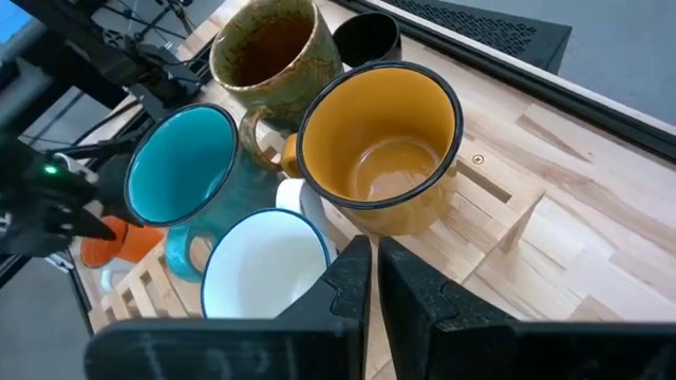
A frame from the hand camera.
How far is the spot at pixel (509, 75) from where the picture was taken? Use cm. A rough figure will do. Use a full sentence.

The camera is separated from the spot at pixel (509, 75) by 49 centimetres.

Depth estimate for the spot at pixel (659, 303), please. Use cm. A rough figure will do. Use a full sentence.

The distance from the camera to the spot at pixel (659, 303) is 35 centimetres.

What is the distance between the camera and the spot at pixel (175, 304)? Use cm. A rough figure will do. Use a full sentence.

The spot at pixel (175, 304) sits 33 centimetres from the camera.

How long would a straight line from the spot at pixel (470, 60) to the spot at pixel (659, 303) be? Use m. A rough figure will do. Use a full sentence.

A straight line from the spot at pixel (470, 60) to the spot at pixel (659, 303) would be 0.38 metres long.

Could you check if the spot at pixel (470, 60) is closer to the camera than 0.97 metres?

yes

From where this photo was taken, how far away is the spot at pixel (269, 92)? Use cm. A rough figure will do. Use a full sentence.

Relative to the camera, the spot at pixel (269, 92) sits at a depth of 25 centimetres.

